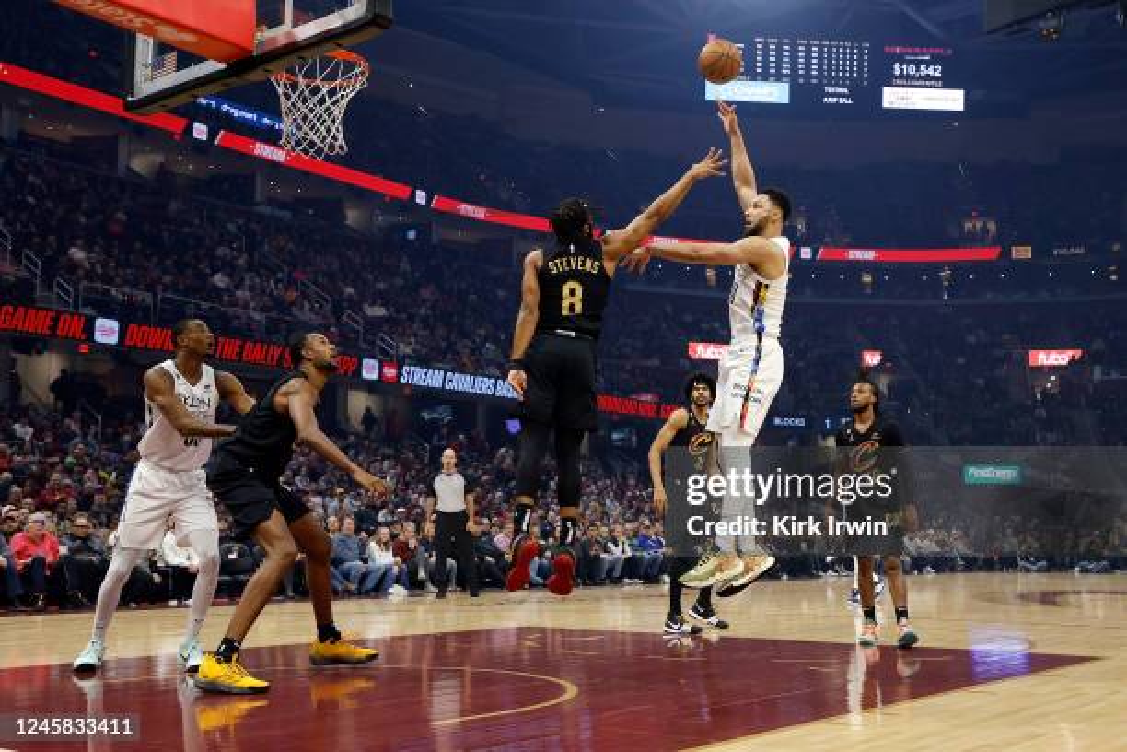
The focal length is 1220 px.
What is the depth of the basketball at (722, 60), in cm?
813.3
